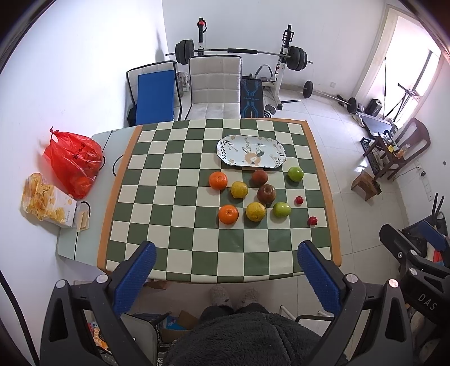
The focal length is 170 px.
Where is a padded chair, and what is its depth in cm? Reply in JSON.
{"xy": [215, 84], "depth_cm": 114.6}
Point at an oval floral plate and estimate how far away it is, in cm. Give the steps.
Location: (251, 151)
Opposite edges: (216, 148), (286, 154)
Size in the image = √((286 − 216)² + (154 − 148)²) = 70 px
Real size ≈ 27.5 cm
Distance = focal length × real size ÷ size in the image = 170 × 27.5 ÷ 70 = 66.8 cm
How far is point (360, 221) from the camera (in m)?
1.265
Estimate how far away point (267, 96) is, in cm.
206.2
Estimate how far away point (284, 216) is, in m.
0.531
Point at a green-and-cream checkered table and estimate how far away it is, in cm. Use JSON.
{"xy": [180, 197], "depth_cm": 57.8}
